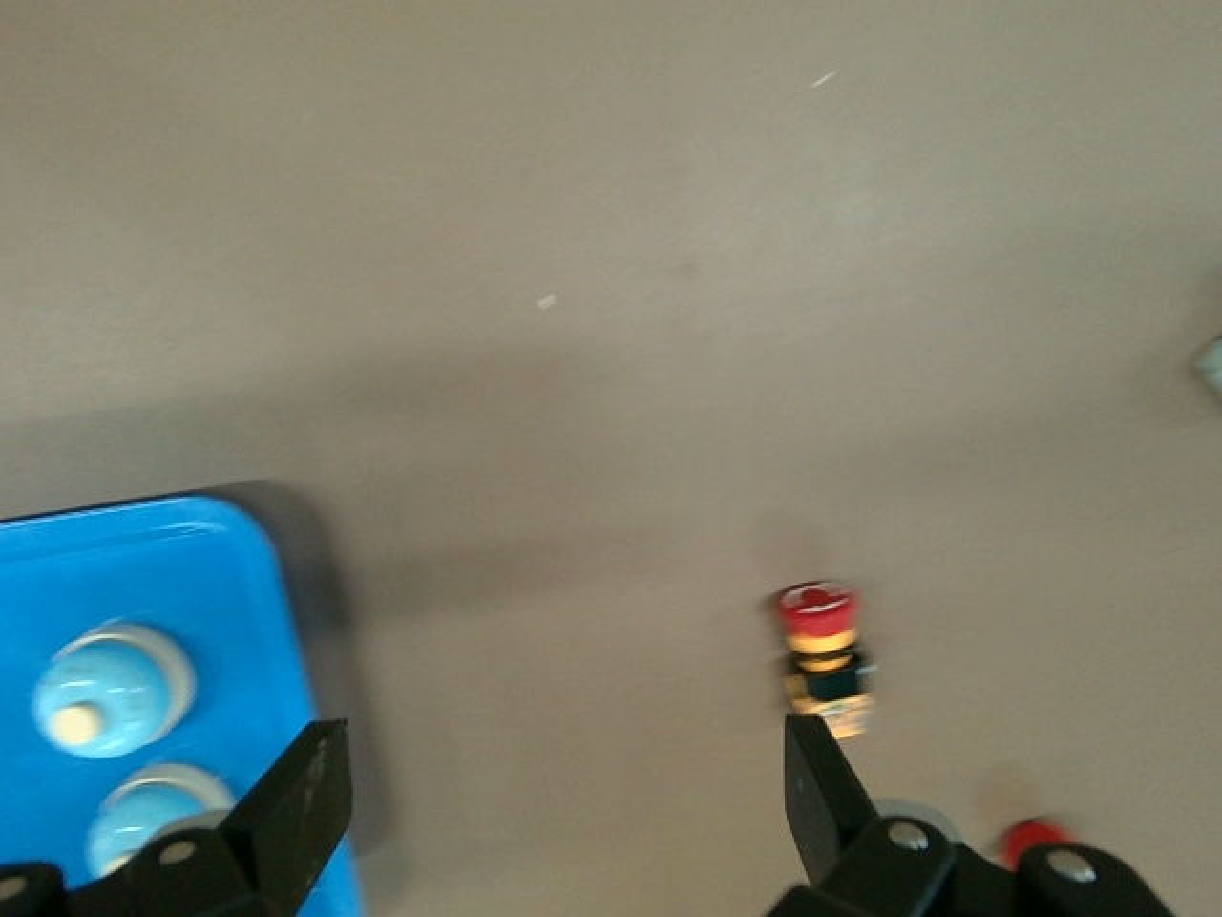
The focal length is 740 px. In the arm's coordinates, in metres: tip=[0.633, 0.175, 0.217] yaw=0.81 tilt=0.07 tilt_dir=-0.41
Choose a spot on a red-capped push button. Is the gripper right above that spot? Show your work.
Red-capped push button: at (825, 660)
Going straight down, the gripper lands at: (579, 499)
Gap right in the picture: about 0.125 m
Gap up in the picture: about -0.082 m
Picture right, in the arm's axes = (cos(yaw), sin(yaw)) = (cos(0.81), sin(0.81)) = (0.689, 0.724)
Picture up, in the arm's axes = (-sin(yaw), cos(yaw)) = (-0.724, 0.689)
Move = gap right * picture right + gap up * picture up = 0.125 * (0.689, 0.724) + (-0.082) * (-0.724, 0.689) = (0.145, 0.034) m
New position = tip + move = (0.633, 0.175) + (0.145, 0.034) = (0.778, 0.209) m
Length of the move = sqrt(0.145^2 + 0.034^2) = 0.149 m
Lined up (within 0.02 m)? 0.149 >= 0.02, so no
